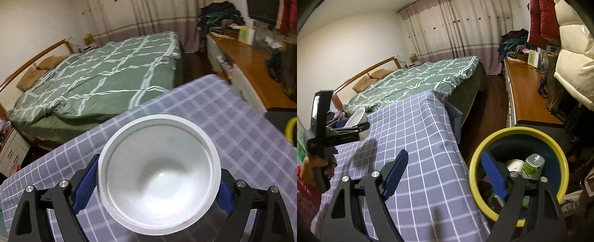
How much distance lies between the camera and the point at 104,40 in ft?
8.253

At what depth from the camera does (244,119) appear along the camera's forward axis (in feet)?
0.597

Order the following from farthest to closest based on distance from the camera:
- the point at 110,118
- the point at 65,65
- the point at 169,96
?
the point at 65,65 > the point at 110,118 > the point at 169,96

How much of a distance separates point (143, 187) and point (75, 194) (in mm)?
60

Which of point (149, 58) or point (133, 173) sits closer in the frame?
point (133, 173)

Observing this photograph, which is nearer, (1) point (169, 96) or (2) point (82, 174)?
(2) point (82, 174)

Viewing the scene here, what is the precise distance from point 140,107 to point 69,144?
0.467 ft

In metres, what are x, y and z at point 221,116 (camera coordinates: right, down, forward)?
(0.119, -0.008, 0.197)

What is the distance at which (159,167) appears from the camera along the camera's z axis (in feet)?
0.370

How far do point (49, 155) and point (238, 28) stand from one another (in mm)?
1932

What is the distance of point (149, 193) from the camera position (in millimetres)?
101

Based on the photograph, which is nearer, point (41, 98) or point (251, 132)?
point (251, 132)

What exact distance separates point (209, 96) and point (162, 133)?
0.162 m

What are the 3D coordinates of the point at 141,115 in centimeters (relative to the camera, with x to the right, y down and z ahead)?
(-1.2, -0.9, 21.7)

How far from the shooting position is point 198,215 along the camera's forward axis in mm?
67

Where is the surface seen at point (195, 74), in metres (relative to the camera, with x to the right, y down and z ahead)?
(0.714, -0.695, 1.838)

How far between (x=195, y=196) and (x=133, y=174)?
0.178 ft

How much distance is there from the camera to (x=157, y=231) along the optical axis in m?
0.064

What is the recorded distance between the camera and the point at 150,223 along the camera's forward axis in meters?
0.072

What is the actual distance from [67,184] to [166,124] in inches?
3.34

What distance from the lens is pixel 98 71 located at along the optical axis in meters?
0.993

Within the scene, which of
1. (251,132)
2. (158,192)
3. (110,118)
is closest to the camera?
(158,192)

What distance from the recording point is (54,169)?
18.0 cm
